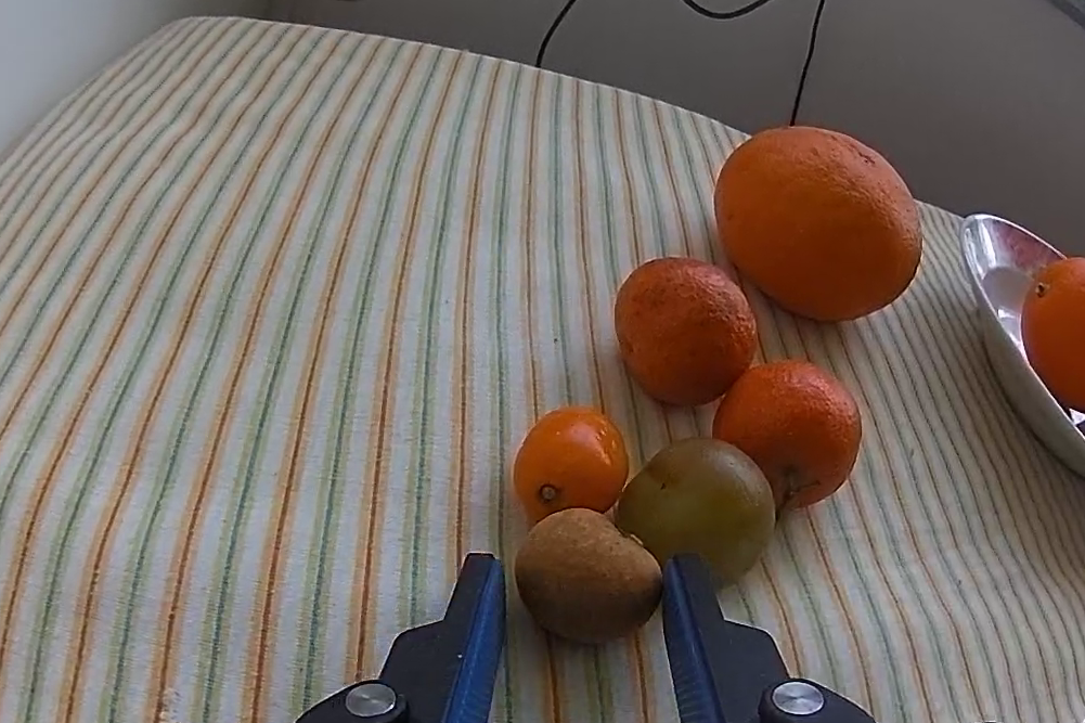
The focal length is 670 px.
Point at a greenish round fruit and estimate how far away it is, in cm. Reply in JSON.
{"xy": [695, 506], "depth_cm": 13.0}
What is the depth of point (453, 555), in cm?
12.8
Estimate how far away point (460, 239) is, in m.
0.19
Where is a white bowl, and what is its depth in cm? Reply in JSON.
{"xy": [1024, 394], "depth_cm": 20.6}
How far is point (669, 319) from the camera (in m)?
0.16
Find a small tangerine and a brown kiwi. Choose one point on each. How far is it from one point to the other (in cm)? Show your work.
Small tangerine: pixel (571, 460), depth ≈ 13.1 cm
Brown kiwi: pixel (586, 573), depth ≈ 11.3 cm
Gap in the image plane ≈ 1.9 cm
Depth gap = 13.1 − 11.3 = 1.8 cm
Straight-line distance = √(gap in the image plane² + depth gap²) = √(1.9² + 1.8²) = 2.6 cm
